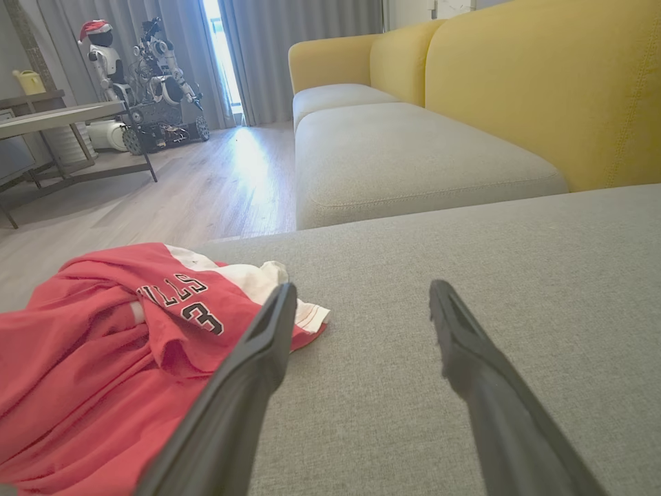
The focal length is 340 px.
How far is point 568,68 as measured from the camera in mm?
665

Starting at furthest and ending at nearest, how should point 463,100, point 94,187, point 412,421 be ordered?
point 94,187, point 463,100, point 412,421

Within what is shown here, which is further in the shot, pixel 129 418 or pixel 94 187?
pixel 94 187

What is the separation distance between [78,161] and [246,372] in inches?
133.77

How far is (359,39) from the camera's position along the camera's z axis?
8.486 ft

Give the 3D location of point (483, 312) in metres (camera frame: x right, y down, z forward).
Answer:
(0.127, 0.053, 0.266)

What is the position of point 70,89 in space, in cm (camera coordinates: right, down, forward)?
(-242.5, -147.8, 331.3)

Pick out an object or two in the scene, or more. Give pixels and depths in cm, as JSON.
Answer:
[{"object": "garment", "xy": [78, 357], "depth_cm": 21.1}]

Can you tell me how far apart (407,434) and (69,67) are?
432.0cm

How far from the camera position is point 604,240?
0.325 m

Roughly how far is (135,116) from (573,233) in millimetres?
3361

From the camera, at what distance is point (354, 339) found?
0.265m

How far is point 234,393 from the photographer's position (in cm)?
7.0

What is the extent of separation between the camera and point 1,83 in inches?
99.89

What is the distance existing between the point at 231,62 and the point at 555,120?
3.415 m

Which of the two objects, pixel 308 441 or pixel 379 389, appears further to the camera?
pixel 379 389

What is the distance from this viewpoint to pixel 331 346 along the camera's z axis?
263 mm

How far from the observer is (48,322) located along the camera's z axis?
21.7cm
